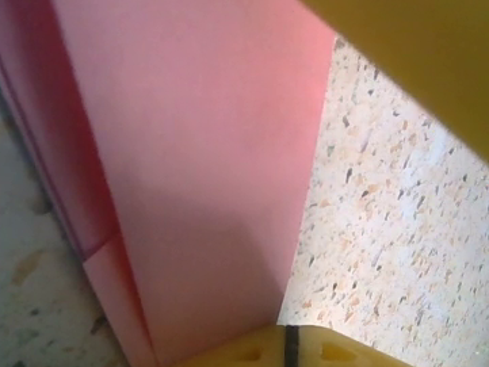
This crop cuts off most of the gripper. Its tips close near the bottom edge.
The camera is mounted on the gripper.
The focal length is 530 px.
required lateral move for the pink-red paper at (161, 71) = left
